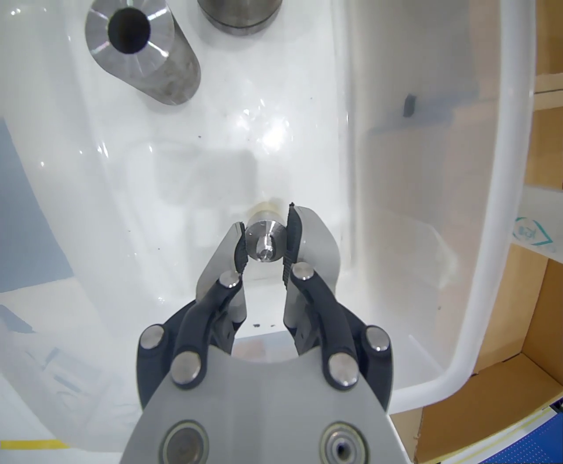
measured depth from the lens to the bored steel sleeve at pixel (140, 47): 83 millimeters.
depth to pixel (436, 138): 86 millimeters.
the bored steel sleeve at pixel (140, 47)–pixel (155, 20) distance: 12 millimeters.
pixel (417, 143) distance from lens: 97 millimeters.
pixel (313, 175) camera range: 154 millimeters.
